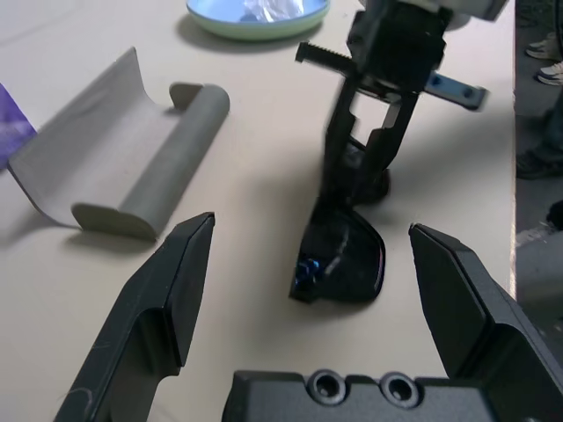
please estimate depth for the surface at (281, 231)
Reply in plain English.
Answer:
From where the picture was taken, the surface at (281, 231) is about 237 mm away.
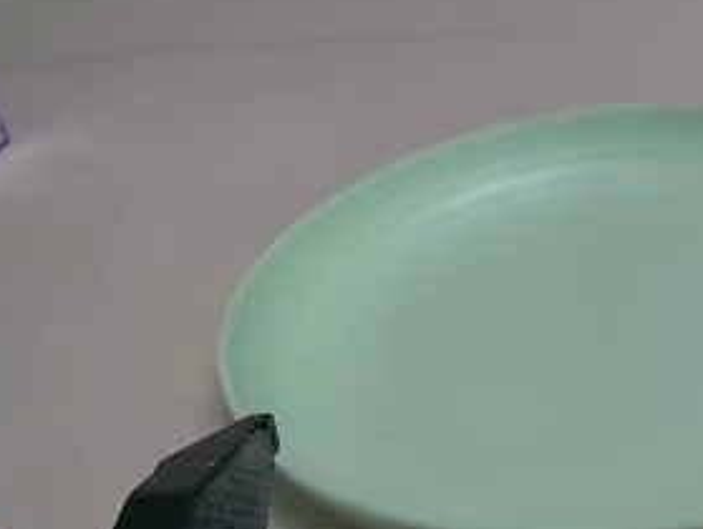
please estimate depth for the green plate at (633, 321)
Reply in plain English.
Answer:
From where the picture was taken, the green plate at (633, 321) is about 258 mm away.
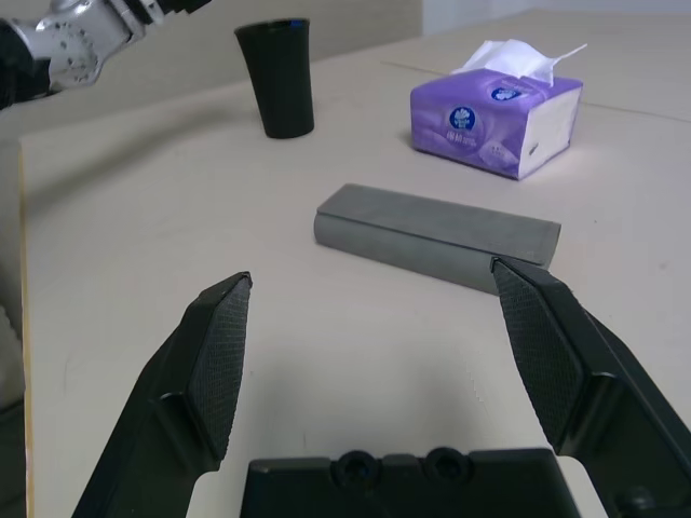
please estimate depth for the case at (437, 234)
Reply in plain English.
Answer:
From where the picture was taken, the case at (437, 234) is about 254 mm away.
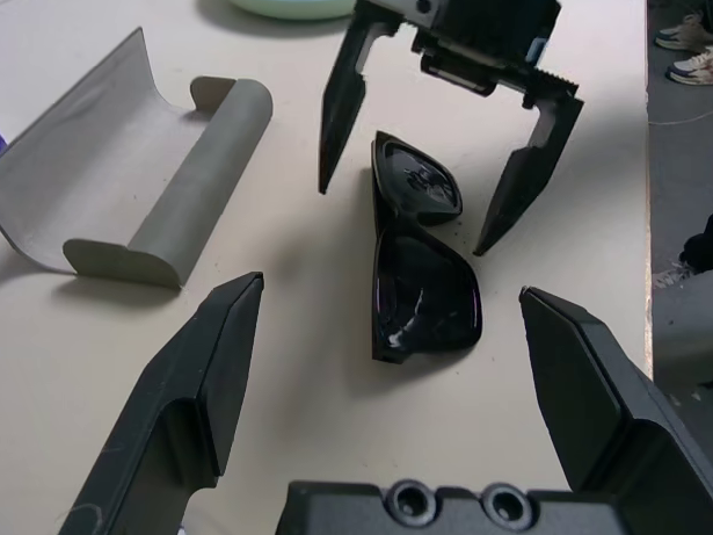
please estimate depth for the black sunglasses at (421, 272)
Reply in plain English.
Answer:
From where the picture was taken, the black sunglasses at (421, 272) is about 210 mm away.
